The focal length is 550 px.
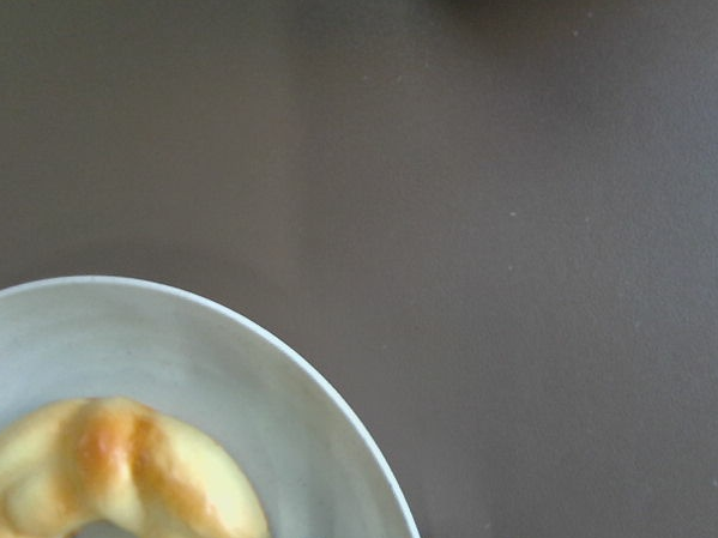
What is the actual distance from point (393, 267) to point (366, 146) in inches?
1.57

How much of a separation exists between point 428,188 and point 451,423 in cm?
7.3

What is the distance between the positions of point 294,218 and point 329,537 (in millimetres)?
99

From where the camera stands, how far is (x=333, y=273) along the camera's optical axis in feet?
0.583

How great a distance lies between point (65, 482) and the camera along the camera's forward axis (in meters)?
0.159

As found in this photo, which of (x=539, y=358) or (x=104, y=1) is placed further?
(x=104, y=1)

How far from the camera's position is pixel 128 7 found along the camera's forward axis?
0.639 ft

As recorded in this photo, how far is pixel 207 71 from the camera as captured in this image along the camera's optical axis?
18.8cm

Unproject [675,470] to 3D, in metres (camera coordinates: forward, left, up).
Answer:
(0.157, -0.090, -0.058)

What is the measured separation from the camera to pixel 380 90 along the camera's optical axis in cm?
17.8

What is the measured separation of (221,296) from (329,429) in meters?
0.057

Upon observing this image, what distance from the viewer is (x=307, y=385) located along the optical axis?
16.4cm

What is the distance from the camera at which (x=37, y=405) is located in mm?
182

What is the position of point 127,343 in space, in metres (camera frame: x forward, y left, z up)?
(0.177, 0.073, -0.024)

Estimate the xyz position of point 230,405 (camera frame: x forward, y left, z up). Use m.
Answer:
(0.173, 0.040, -0.043)

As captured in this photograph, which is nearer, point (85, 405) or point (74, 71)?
point (85, 405)

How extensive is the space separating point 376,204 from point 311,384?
59mm

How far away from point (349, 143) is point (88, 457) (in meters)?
0.121

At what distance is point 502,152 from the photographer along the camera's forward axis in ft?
0.557

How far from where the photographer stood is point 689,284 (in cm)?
15.9
